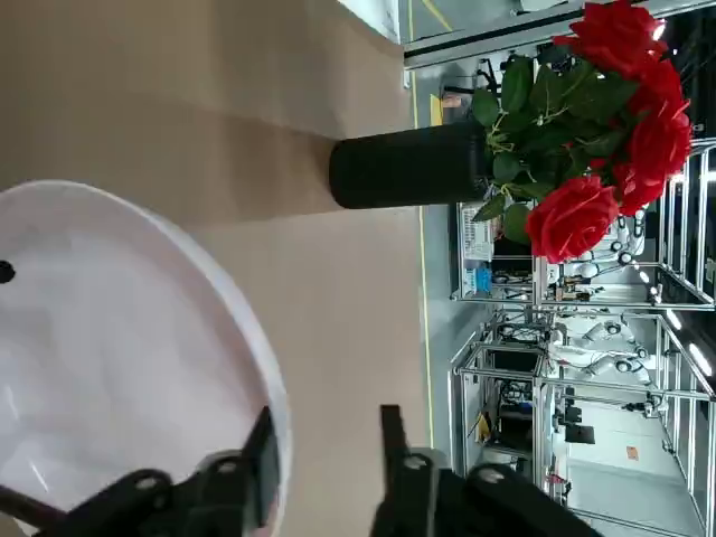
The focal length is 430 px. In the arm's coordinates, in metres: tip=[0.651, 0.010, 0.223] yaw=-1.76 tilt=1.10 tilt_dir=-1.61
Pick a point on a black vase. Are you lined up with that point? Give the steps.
Black vase: pixel (433, 165)
Where the gripper would land if lowered vertically: (25, 368)
Error right in the picture ≈ 0.345 m
Error up in the picture ≈ 0.182 m
Picture right, in the arm's axes = (cos(yaw), sin(yaw)) = (cos(-1.76), sin(-1.76)) = (-0.188, -0.982)
Picture up, in the arm's axes = (-sin(yaw), cos(yaw)) = (0.982, -0.188)
Move = error right × picture right + error up × picture up = 0.345 × (-0.188, -0.982) + 0.182 × (0.982, -0.188) = (0.114, -0.373) m
New position = tip + move = (0.651, 0.010) + (0.114, -0.373) = (0.765, -0.363) m
Length of the move = √(0.114² + (-0.373)²) = 0.390 m
Lined up (within 0.02 m)? 0.390 ≥ 0.02, so no
